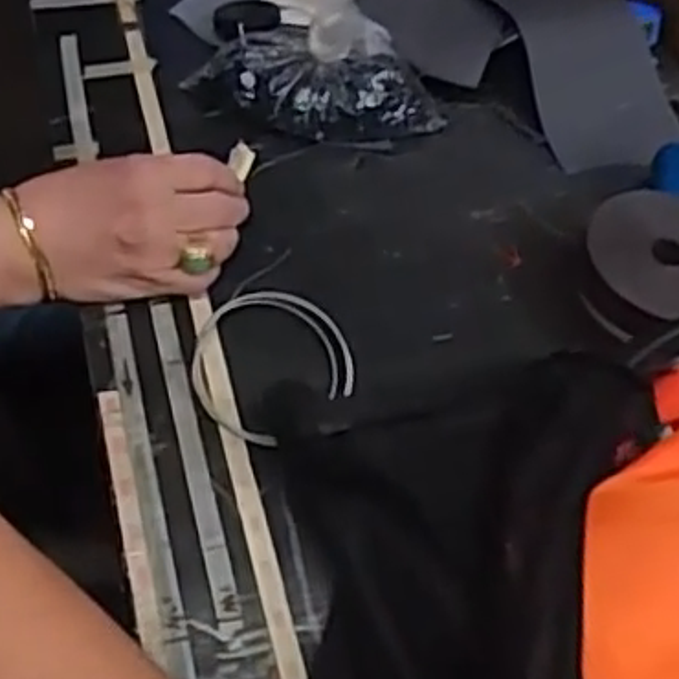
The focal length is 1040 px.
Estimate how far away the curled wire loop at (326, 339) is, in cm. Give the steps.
Opposite edges: (200, 407), (333, 319)
Real size ~ 9.4 cm
Size in the image = sqrt((333 - 200)**2 + (407 - 319)**2) = 159 px
Depth = focal length * real size / size in the image = 1040 * 9.4 / 159 = 61.5 cm
